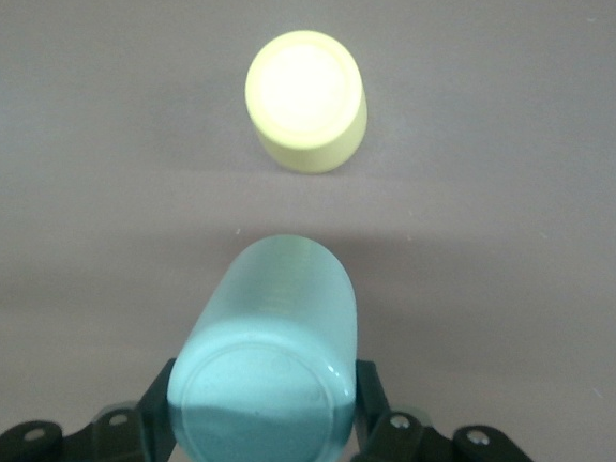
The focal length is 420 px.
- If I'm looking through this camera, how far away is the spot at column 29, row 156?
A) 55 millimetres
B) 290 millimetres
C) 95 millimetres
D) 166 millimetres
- B)
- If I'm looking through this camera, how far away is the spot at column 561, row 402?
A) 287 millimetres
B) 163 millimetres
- A)
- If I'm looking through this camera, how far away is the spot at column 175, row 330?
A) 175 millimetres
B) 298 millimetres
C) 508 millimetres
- B)
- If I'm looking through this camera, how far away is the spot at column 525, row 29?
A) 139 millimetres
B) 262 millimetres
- B)
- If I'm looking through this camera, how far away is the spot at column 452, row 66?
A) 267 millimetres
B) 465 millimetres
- A)
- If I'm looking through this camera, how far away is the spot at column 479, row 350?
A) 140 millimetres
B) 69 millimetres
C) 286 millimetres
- C)
